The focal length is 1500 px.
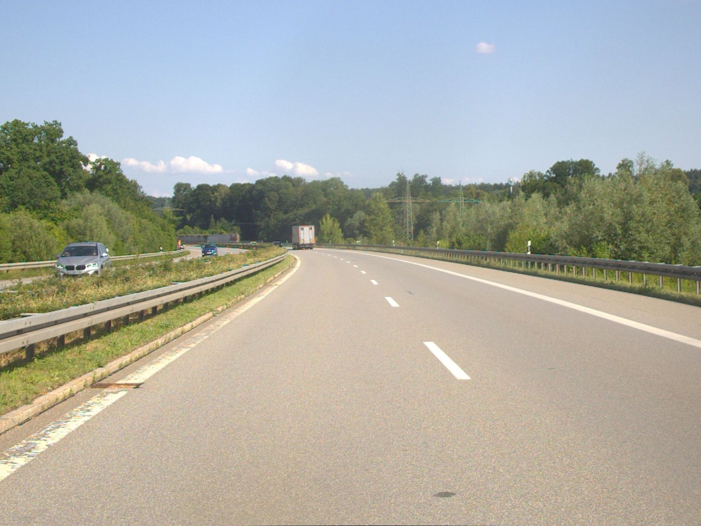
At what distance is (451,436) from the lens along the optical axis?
1154cm

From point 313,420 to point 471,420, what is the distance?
135 centimetres

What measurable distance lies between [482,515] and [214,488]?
1.93 meters

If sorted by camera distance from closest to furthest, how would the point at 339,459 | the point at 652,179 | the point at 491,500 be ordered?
the point at 491,500 < the point at 339,459 < the point at 652,179

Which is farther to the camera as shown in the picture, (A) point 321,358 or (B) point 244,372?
(A) point 321,358

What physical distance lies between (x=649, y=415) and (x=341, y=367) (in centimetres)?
575

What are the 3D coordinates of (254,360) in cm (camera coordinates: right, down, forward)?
(-122, 124, 1906)

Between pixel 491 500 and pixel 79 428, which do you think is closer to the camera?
pixel 491 500

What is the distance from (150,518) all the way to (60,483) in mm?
1515

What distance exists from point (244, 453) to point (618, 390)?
544 cm

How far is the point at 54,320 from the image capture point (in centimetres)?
1641

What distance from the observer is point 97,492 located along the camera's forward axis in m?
9.14

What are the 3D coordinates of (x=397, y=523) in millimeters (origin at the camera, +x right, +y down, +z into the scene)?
(254, 1403, 8139)

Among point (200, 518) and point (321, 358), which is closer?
point (200, 518)

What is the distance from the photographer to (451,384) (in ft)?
52.0

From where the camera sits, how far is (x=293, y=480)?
962cm

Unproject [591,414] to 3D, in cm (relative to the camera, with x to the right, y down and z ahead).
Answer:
(211, 132, 1312)

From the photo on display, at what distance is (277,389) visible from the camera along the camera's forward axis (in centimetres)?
1539

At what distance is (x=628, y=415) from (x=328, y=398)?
303 centimetres

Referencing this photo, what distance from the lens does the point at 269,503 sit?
8.79 metres

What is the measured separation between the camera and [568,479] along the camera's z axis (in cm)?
964

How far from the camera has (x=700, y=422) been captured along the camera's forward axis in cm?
1249

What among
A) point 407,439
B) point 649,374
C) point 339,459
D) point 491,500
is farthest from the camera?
point 649,374
